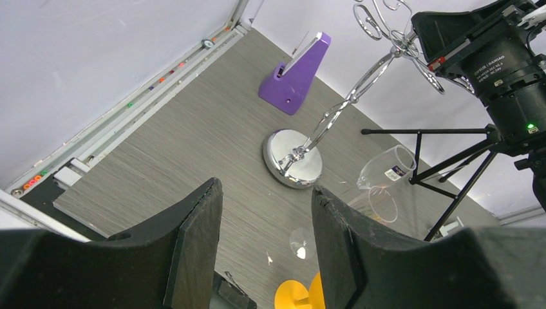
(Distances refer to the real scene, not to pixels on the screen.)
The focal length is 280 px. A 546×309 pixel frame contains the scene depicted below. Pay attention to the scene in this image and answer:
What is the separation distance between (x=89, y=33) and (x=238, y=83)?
1.201 ft

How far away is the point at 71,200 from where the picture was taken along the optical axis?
1.260ft

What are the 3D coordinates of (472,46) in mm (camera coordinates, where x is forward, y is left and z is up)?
(296, -215, 117)

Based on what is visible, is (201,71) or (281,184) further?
(201,71)

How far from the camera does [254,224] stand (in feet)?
1.660

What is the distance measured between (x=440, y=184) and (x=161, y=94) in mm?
898

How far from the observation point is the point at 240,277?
445 mm

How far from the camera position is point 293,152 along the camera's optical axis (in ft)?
1.979

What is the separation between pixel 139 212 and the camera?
42.0 cm

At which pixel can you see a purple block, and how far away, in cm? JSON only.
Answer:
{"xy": [296, 67], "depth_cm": 63.1}

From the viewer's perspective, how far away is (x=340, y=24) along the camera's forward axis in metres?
0.784

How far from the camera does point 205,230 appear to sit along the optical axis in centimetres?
10.5

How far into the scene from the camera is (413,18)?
366 millimetres

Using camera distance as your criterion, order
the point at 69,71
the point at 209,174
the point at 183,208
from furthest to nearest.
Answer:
1. the point at 209,174
2. the point at 69,71
3. the point at 183,208

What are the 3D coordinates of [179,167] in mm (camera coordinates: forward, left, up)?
(492, 164, -21)

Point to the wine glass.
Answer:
[385,168]

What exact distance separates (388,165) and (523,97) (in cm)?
21.4

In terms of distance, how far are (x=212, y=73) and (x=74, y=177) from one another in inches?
14.51

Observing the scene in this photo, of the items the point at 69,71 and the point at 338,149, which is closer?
the point at 69,71
